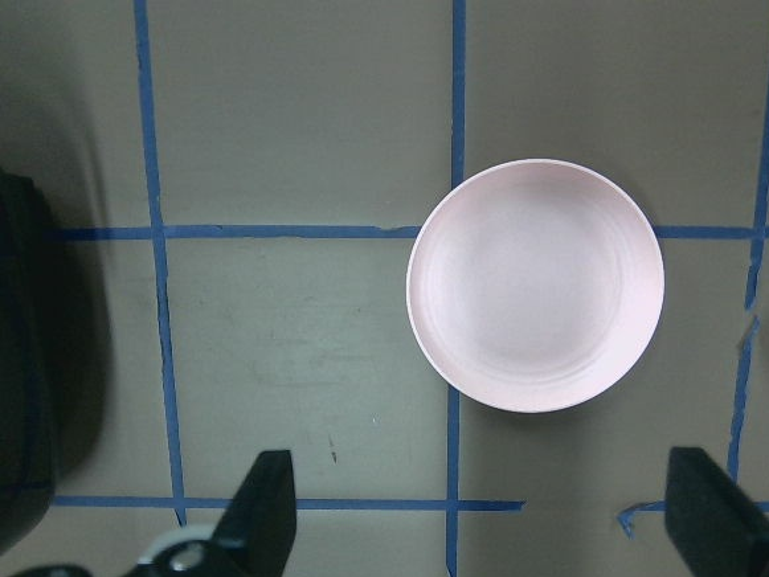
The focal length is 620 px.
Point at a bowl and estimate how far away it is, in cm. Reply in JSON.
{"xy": [536, 271], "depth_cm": 49.0}
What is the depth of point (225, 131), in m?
0.477
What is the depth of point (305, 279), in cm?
49.9
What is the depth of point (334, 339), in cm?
50.8
